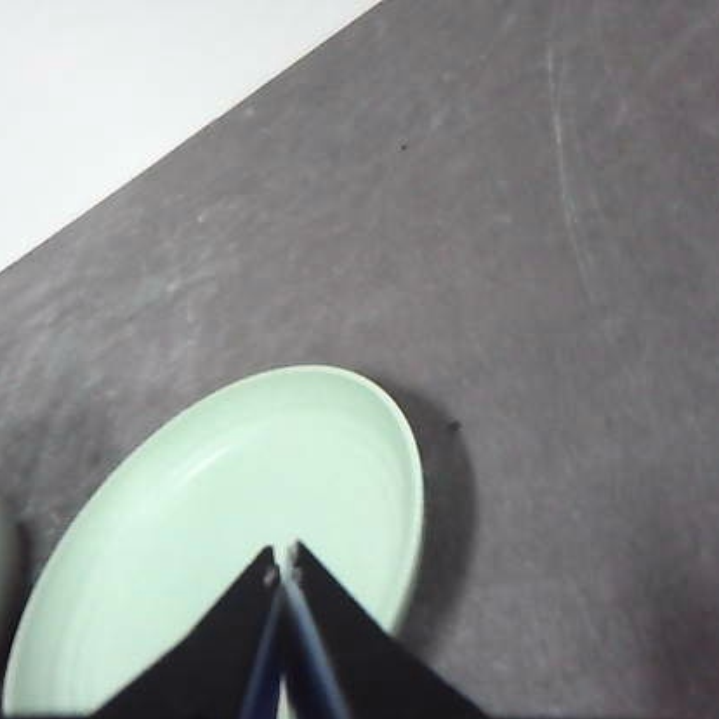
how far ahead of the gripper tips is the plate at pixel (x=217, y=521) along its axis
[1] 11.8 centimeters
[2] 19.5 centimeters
[2] 19.5 centimeters
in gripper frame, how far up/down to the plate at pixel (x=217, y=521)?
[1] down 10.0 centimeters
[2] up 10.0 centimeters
[1] down 10.0 centimeters
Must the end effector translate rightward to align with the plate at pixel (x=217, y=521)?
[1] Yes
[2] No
[2] No
